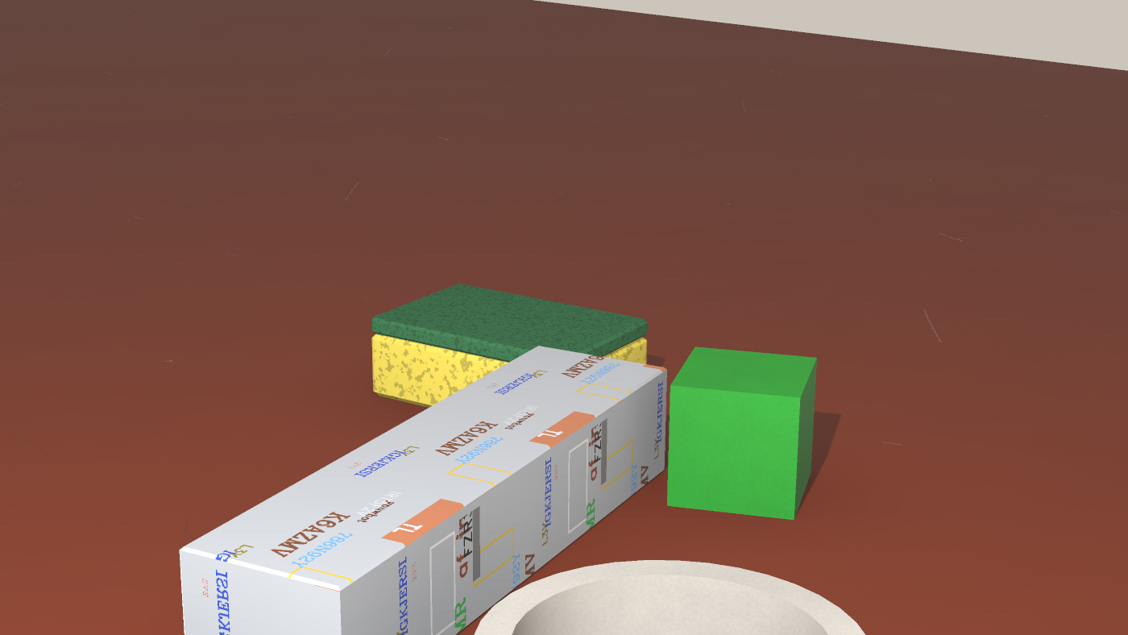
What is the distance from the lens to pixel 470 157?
3.453 feet

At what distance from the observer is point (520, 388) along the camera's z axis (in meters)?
0.546

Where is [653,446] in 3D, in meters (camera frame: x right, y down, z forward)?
(0.029, 0.042, 0.567)

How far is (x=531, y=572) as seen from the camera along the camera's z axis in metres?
0.501

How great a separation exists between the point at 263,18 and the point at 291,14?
37mm

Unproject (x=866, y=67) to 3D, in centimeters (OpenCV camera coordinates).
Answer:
(24.0, -19.9, 139.6)

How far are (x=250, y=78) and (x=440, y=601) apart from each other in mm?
922

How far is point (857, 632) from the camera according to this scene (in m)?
0.418

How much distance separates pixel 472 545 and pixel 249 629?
0.067m

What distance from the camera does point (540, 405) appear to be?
1.745ft

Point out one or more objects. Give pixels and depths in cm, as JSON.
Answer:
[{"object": "cube", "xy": [741, 432], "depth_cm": 53.8}]

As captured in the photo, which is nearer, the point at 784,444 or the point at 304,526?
the point at 304,526

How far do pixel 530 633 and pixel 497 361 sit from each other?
192mm

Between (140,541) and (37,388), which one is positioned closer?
(140,541)

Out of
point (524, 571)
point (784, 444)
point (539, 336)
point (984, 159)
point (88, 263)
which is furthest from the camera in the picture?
point (984, 159)

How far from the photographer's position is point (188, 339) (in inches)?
27.92

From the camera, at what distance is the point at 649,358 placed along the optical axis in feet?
2.269

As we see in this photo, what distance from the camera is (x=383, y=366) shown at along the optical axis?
0.639 m
